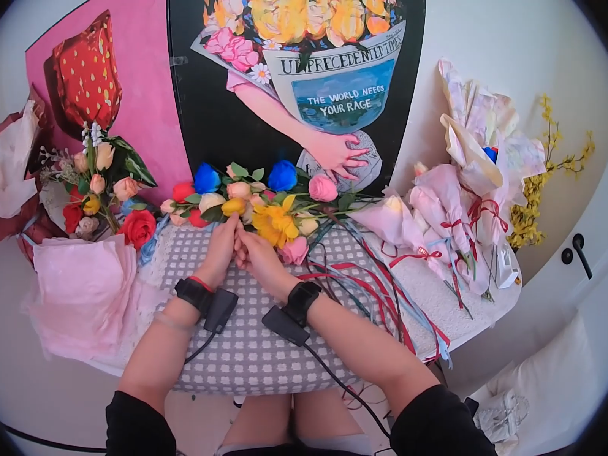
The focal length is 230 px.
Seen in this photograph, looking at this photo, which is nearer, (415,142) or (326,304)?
(326,304)

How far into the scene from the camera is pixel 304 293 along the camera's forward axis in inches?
12.49

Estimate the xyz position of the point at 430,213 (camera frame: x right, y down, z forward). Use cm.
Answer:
(27.3, -2.9, 44.7)

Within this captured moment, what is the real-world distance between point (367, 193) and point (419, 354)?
1.262ft

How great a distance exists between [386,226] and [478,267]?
232 millimetres

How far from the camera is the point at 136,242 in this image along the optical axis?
1.271 feet

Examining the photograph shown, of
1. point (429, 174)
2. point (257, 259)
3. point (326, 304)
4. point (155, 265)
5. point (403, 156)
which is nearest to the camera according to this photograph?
point (326, 304)

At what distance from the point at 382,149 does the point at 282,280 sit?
359 mm

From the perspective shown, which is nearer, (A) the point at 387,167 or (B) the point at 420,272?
(B) the point at 420,272

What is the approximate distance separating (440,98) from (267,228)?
479mm

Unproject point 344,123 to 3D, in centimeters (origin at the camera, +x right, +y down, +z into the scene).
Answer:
(8.2, -20.6, 42.3)

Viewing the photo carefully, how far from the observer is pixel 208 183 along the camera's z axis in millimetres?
429

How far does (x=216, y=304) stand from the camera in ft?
1.028

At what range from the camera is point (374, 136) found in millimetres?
455

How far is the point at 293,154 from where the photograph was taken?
1.520 feet

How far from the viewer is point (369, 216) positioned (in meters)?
0.465

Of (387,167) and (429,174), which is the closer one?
(429,174)

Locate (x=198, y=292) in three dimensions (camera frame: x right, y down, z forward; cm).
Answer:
(-15.5, 9.7, 31.2)

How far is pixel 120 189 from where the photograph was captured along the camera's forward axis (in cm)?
31.6

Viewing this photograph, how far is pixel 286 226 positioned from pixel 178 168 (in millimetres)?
279

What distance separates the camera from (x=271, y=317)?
12.59 inches

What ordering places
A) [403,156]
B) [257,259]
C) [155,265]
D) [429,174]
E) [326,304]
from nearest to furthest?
[326,304]
[257,259]
[155,265]
[429,174]
[403,156]

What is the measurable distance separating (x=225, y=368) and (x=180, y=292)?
0.130 m
